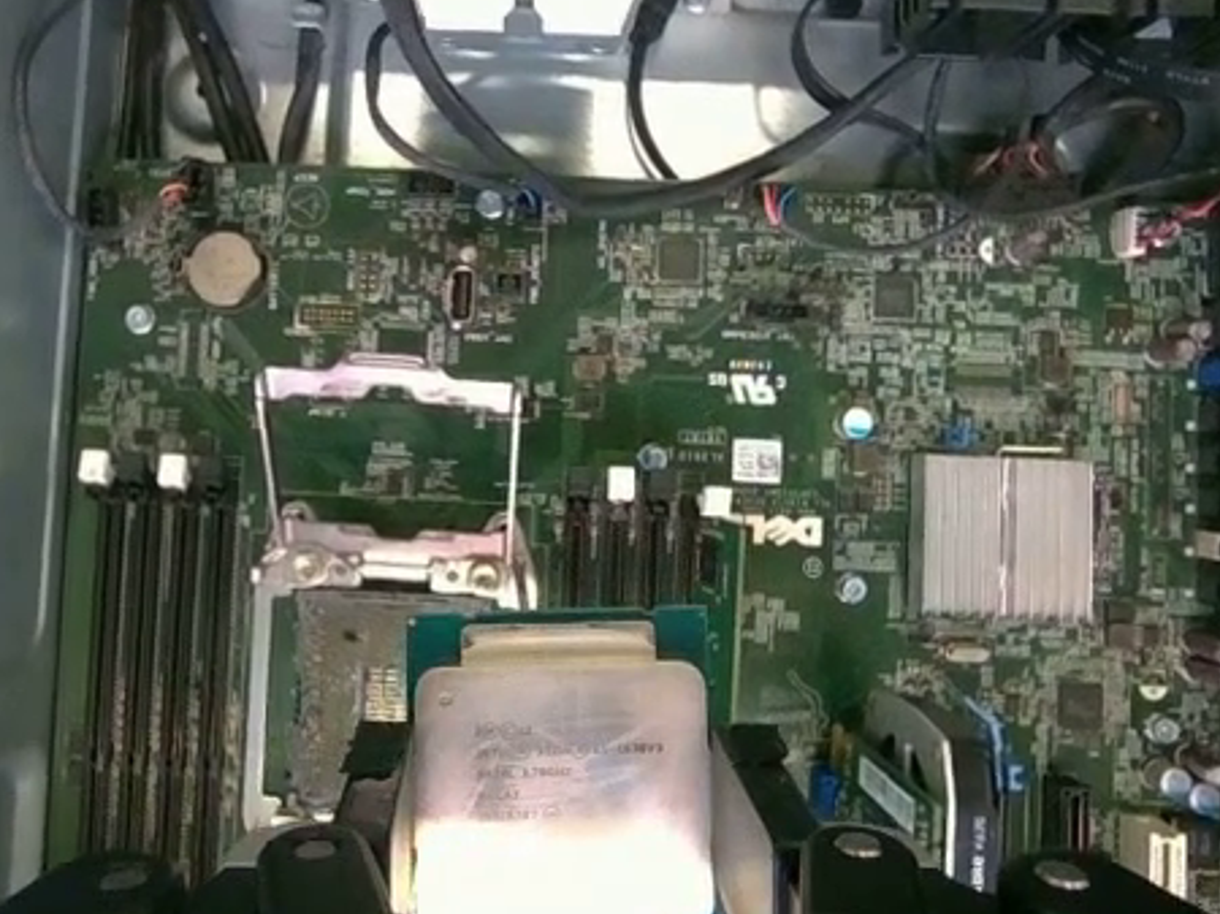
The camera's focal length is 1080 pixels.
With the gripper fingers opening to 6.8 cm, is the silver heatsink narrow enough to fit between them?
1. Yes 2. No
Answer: 1. Yes
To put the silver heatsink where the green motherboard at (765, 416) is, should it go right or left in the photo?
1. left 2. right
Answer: 1. left
